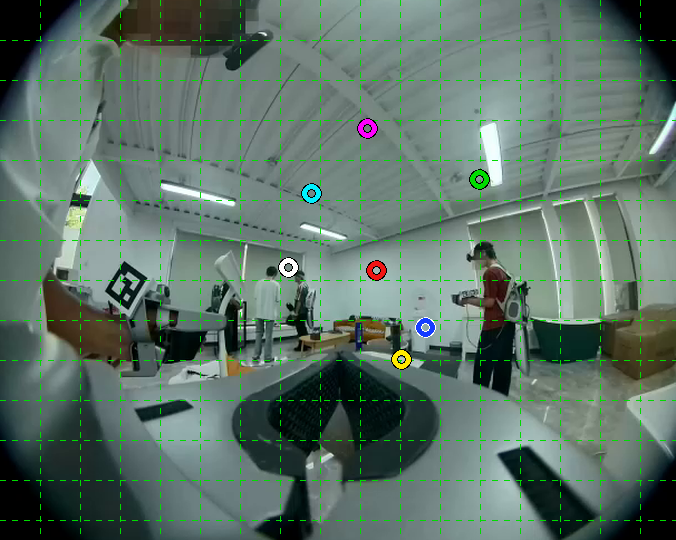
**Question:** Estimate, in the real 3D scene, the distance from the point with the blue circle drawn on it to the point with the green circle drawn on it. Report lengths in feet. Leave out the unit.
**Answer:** 9.7

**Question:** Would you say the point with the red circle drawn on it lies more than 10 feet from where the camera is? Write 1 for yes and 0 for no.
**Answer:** 1

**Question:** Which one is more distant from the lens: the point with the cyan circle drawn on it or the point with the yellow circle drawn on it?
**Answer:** point with the cyan circle drawn on it

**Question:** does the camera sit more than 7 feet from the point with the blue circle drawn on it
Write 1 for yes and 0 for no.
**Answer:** 1

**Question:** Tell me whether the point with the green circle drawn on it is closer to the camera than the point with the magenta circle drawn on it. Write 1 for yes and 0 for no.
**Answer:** 0

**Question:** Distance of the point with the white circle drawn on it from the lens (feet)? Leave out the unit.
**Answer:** 16.4

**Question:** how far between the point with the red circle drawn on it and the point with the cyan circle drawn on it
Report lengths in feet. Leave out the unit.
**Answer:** 9.0

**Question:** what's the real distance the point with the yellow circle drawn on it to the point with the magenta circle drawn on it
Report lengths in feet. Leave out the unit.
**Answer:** 7.4

